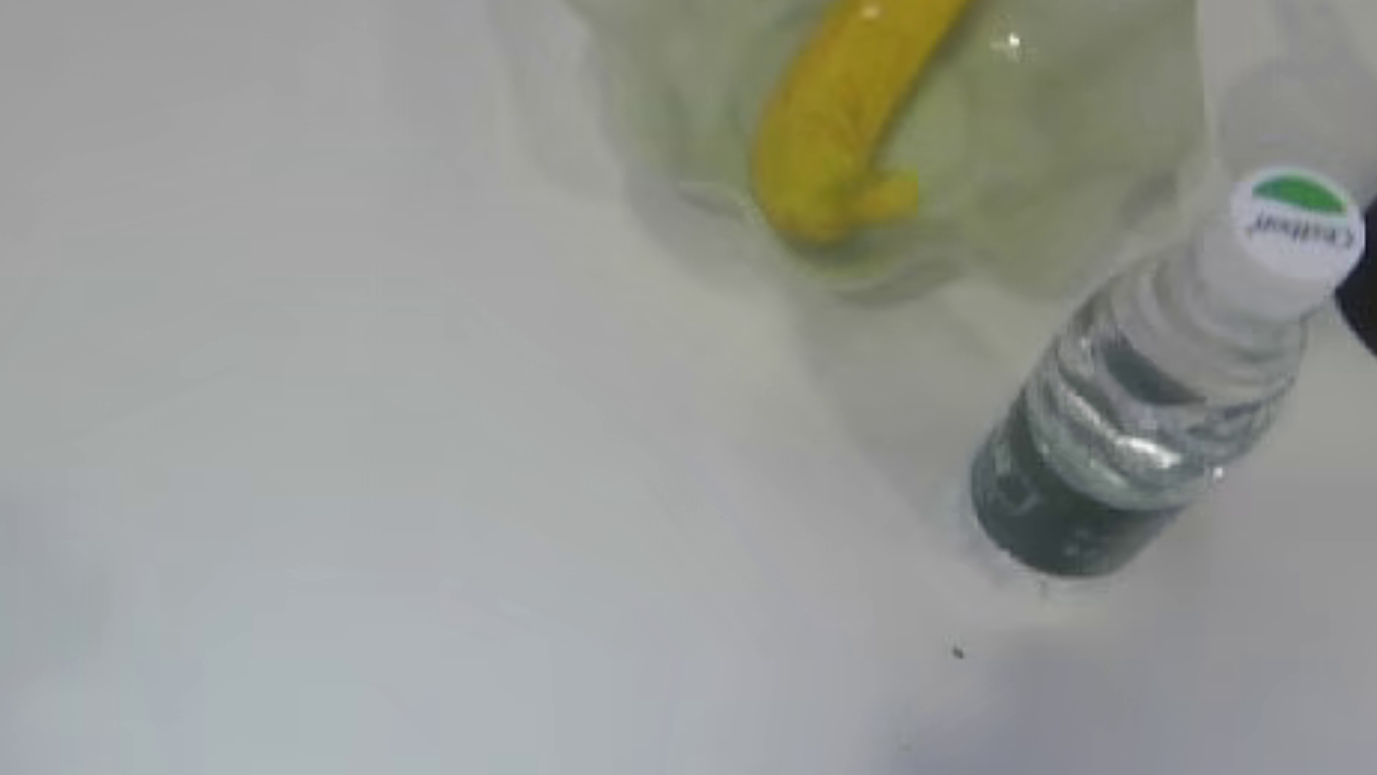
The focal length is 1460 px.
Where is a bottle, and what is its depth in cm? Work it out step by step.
Pixel: (1163, 380)
Edges: (1096, 292), (1249, 446)
Span in the image = √((1249 - 1096)² + (446 - 292)²) = 217 px
Actual span ≈ 5.7 cm
Depth = focal length × actual span / span in the image = 1460 × 5.7 / 217 = 38.4 cm
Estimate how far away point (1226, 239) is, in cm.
32.9
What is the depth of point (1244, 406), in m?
0.37
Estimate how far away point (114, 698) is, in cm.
44.7
